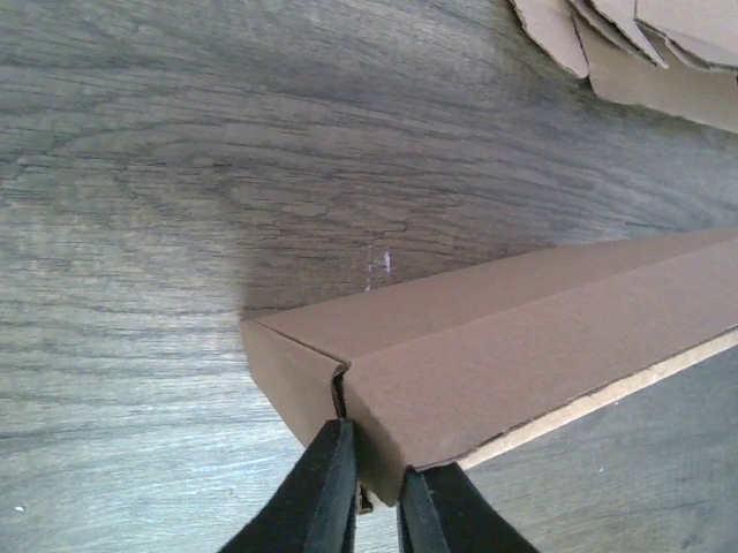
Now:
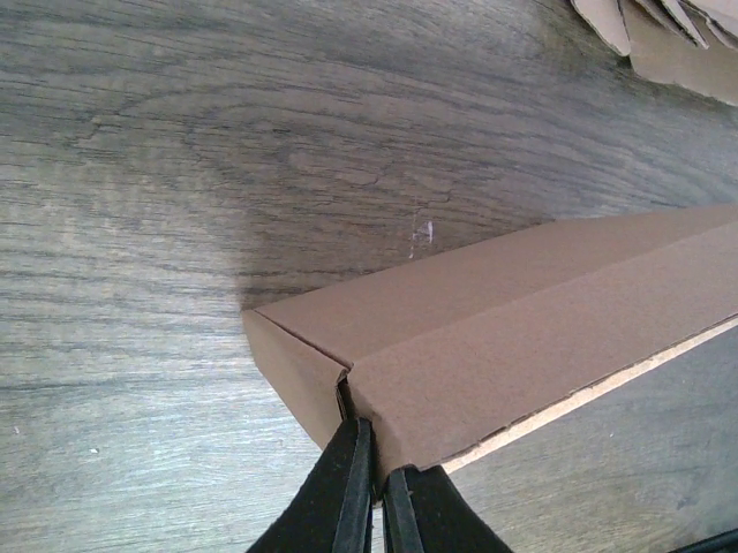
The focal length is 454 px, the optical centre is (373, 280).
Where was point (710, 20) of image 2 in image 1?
[669, 40]
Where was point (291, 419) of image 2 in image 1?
[241, 466]
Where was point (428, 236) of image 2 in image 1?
[385, 267]
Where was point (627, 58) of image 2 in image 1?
[587, 80]
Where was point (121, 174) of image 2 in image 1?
[50, 214]
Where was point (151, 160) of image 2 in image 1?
[82, 200]
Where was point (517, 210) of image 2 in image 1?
[481, 237]
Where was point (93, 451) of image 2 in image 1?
[19, 508]
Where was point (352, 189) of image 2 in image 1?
[300, 222]
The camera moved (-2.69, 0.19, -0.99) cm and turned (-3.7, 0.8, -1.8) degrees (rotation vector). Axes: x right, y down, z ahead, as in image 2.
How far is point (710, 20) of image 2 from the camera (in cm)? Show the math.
In image 1: (669, 40)
Lens distortion: small
With the camera's turn undone = (669, 40) rotated by (3.7, -0.8, 1.8) degrees = (679, 13)
Disparity in x = 679 − 710 = -31 px
Pixels from centre = 679 − 373 = 306 px
Depth = (focal length × move right − pixels from centre × move ahead) ÷ disparity = (454 × (-2.69) − 306 × (-0.99)) ÷ (-31) = (-1221.26 − (-302.94)) ÷ (-31) = -918.32 ÷ (-31) = 29.6 cm
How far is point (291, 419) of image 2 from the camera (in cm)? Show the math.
In image 1: (241, 466)
Lens distortion: small
With the camera's turn undone = (241, 466) rotated by (3.7, -0.8, 1.8) degrees = (232, 429)
Disparity in x = 232 − 291 = -59 px
Pixels from centre = 232 − 373 = -141 px
Depth = (focal length × move right − pixels from centre × move ahead) ÷ disparity = (454 × (-2.69) − (-141) × (-0.99)) ÷ (-59) = (-1221.26 − 139.59) ÷ (-59) = -1360.85 ÷ (-59) = 23.1 cm
